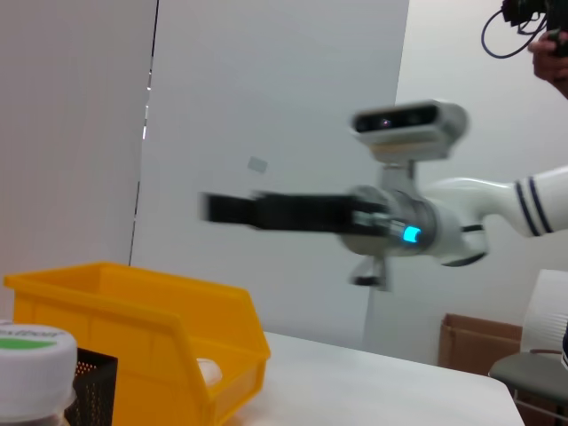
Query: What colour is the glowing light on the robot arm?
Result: Blue.
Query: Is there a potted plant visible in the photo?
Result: No.
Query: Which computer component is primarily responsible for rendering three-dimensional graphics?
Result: The graphics processing unit (GPU).
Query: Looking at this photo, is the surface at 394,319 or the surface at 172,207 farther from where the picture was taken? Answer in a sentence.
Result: Comparing the surface at 394,319 with the surface at 172,207, the object at greater depth is the surface at 394,319.
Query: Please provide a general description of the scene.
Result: A blurred white robot arm with a dark end piece extends in from the right above a white table. A yellow bin stands on the left, beside a black mesh container and a white-capped container in the foreground. Pale panels form the backdrop, and a chair and a brown box are visible at the right.
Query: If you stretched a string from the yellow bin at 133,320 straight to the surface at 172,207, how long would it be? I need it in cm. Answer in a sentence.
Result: Between the yellow bin at 133,320 and the surface at 172,207, the distance is 45.7 cm.
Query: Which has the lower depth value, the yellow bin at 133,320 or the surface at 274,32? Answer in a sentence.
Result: Between the yellow bin at 133,320 and the surface at 274,32, the lens is nearest to the yellow bin at 133,320.
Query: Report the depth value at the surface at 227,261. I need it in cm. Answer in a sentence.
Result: As far as I can tell, the surface at 227,261 is 88.1 cm from the camera.
